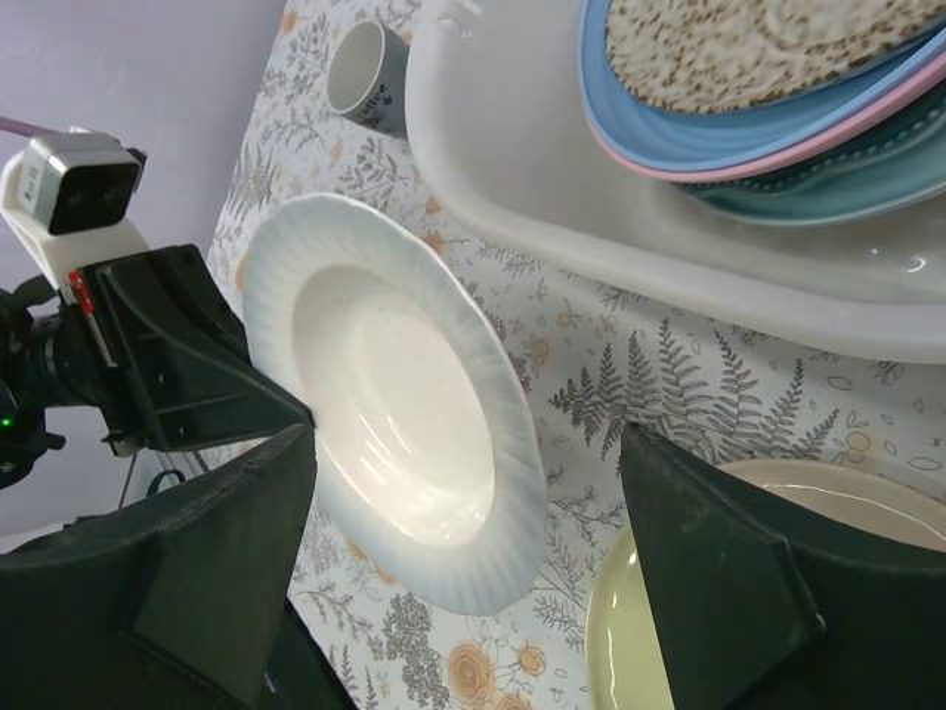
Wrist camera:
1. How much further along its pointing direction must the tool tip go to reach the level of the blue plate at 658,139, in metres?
0.158
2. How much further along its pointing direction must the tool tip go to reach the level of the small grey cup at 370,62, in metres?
0.342
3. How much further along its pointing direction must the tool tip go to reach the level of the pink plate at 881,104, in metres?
0.089
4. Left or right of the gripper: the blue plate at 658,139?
right
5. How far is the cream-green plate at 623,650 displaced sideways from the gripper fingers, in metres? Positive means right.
0.083
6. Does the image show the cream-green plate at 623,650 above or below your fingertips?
below
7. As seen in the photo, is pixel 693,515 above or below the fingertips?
below
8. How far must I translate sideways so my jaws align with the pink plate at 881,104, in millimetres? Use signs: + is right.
124
